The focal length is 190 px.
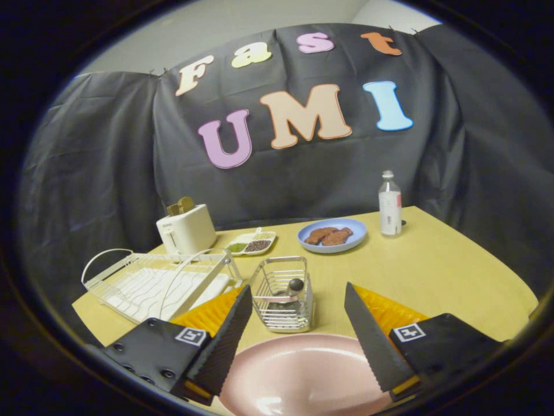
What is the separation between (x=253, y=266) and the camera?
0.497 metres

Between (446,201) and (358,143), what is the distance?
53.5cm

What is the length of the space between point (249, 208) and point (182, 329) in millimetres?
921

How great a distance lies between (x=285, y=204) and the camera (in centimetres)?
92.3

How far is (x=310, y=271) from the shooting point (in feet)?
1.359

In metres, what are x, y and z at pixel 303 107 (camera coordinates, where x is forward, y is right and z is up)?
(0.761, 0.107, 0.537)

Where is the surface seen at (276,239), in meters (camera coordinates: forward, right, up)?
(0.634, -0.004, -0.122)

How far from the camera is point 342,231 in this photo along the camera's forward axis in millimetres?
541

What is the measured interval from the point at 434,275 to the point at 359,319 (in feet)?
1.049

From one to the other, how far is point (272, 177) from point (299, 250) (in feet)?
1.613

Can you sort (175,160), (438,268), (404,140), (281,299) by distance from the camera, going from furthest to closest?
(175,160) > (404,140) > (438,268) > (281,299)

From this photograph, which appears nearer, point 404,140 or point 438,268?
point 438,268

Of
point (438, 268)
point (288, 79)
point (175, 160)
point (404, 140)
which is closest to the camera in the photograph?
point (438, 268)

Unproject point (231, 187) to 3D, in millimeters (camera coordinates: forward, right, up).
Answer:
(967, -238, 123)

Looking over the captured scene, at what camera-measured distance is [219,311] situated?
0.099 meters

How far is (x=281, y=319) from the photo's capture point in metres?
0.244

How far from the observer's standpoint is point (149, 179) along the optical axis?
1023 mm

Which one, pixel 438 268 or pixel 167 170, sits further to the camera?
pixel 167 170

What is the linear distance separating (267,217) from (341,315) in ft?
2.438

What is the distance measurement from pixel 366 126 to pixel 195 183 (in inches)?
37.08

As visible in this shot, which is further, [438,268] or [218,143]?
[218,143]

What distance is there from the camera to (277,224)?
96.3 centimetres

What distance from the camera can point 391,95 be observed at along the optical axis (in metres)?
0.611
